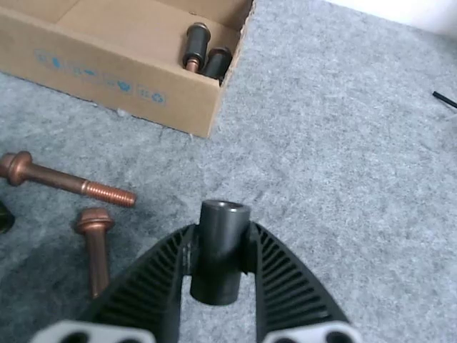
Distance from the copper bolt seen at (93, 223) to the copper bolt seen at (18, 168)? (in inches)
2.1
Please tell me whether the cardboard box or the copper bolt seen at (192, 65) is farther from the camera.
copper bolt
